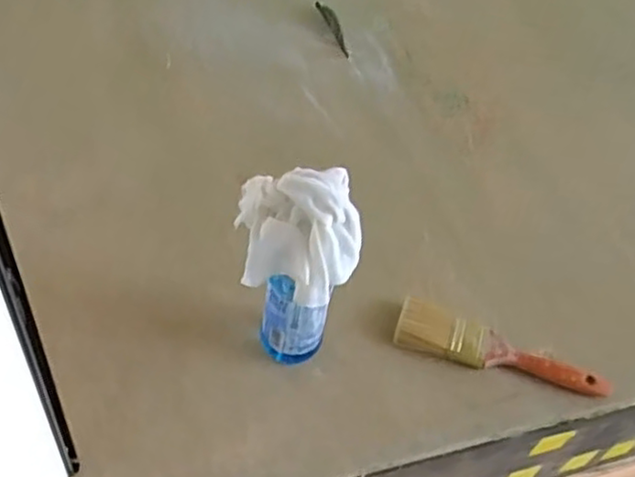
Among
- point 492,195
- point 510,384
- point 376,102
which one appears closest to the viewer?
point 510,384

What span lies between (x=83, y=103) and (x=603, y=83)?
746mm

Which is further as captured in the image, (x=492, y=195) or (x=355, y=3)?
(x=355, y=3)

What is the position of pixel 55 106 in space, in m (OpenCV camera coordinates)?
(-0.332, -0.166, 0.884)

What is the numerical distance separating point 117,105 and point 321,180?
46.2cm

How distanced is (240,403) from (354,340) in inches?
5.41

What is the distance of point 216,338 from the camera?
709 millimetres

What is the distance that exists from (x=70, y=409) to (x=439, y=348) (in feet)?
1.200

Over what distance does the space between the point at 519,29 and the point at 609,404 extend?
614 mm

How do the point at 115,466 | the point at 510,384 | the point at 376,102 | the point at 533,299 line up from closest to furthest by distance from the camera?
the point at 115,466
the point at 510,384
the point at 533,299
the point at 376,102

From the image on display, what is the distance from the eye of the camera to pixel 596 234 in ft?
2.736

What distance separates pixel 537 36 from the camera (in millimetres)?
1099

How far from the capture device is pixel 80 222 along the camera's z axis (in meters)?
0.775

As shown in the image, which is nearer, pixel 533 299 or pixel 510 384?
pixel 510 384

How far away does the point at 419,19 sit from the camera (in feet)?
3.594

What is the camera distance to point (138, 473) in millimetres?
623

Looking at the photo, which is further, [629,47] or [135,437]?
[629,47]

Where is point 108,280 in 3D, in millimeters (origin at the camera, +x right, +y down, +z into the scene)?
(-221, 44, 740)

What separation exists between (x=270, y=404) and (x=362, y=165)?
34.4 cm

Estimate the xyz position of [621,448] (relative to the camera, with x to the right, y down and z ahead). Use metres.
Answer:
(0.532, 0.367, 1.251)

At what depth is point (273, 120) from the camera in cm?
92.8

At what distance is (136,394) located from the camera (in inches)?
26.17

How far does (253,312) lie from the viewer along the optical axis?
72.8cm
